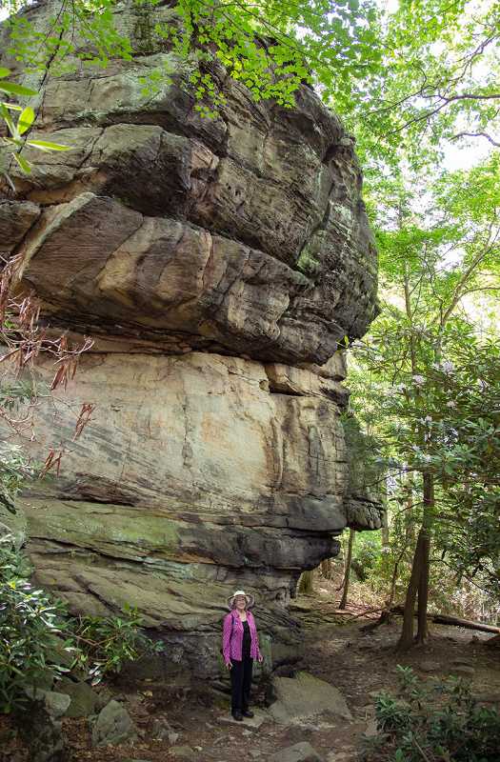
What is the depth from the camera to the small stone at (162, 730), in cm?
675.6
